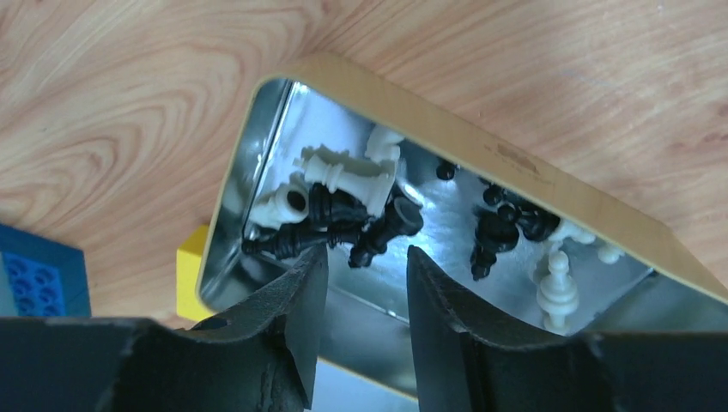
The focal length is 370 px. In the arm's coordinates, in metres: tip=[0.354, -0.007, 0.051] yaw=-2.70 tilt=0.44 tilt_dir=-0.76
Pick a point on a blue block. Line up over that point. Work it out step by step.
Blue block: pixel (34, 275)
Where the gripper would land: (377, 220)
Error right in the picture ≈ -0.202 m
Error up in the picture ≈ -0.055 m
Picture right, in the arm's axes = (cos(yaw), sin(yaw)) = (cos(-2.70), sin(-2.70)) = (-0.904, -0.427)
Picture up, in the arm's axes = (-sin(yaw), cos(yaw)) = (0.427, -0.904)
Move = error right * picture right + error up * picture up = -0.202 * (-0.904, -0.427) + (-0.055) * (0.427, -0.904) = (0.159, 0.136) m
Target = tip + move = (0.354, -0.007) + (0.159, 0.136) = (0.513, 0.129) m
Distance to move = sqrt(0.159^2 + 0.136^2) = 0.209 m
Already lined up (within 0.02 m)? 0.209 >= 0.02, so no
